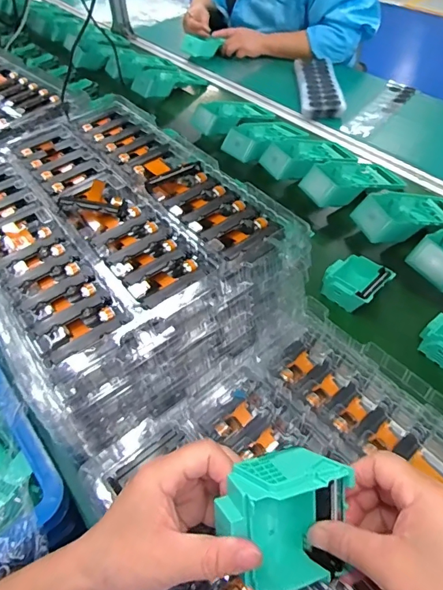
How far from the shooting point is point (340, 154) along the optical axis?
85.4 centimetres

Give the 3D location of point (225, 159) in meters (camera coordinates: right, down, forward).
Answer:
(0.008, -0.290, 0.899)

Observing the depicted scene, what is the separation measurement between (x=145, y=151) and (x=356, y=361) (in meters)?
0.340

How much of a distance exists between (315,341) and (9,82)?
626mm

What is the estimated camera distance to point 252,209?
42.0cm

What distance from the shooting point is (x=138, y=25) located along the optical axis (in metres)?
1.501

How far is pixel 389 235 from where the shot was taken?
2.170 feet

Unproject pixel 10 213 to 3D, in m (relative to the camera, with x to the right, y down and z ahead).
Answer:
(-0.225, -0.087, 0.450)

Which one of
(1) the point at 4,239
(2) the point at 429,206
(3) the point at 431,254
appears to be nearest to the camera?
(1) the point at 4,239

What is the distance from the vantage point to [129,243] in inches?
15.95

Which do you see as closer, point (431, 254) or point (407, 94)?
point (431, 254)

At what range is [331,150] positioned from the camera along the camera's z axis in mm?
863

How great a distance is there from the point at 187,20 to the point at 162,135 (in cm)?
89.3

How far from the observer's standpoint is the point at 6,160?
512 mm

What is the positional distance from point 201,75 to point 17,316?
1.028 metres

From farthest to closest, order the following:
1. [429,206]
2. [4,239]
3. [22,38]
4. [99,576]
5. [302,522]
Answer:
[22,38], [429,206], [4,239], [302,522], [99,576]

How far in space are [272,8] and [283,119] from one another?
478mm

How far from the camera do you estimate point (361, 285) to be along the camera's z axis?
1.985 feet

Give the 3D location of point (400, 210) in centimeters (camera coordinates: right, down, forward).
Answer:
(30.5, -14.4, 71.5)

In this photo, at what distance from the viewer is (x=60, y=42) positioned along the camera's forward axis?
1314 mm

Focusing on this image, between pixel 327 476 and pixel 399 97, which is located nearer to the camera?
pixel 327 476

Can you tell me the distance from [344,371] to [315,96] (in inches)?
31.02

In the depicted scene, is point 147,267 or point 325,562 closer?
point 325,562
